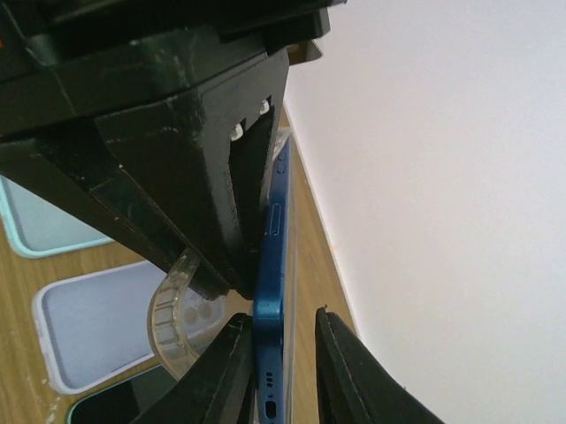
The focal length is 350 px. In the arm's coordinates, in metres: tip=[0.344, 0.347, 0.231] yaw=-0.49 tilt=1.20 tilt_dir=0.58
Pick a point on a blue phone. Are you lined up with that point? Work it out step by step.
Blue phone: at (274, 305)
Going straight down, the gripper lands at: (22, 371)
Offset right in the picture: about -0.015 m (measured in the arm's xy plane; from this camera angle, the point appears right of the landing spot)
Offset up in the picture: about 0.003 m
Picture right, in the arm's axes = (cos(yaw), sin(yaw)) = (cos(-0.49), sin(-0.49)) = (0.882, -0.471)
Picture up, in the arm's axes = (-sin(yaw), cos(yaw)) = (0.471, 0.882)
Move = offset right * picture right + offset up * picture up = -0.015 * (0.882, -0.471) + 0.003 * (0.471, 0.882) = (-0.012, 0.010) m
Goal = tip + move = (0.344, 0.347) + (-0.012, 0.010) = (0.332, 0.357) m
Distance to move = sqrt((-0.012)^2 + 0.010^2) = 0.016 m
Lined up (within 0.02 m)? 0.016 < 0.02, so yes
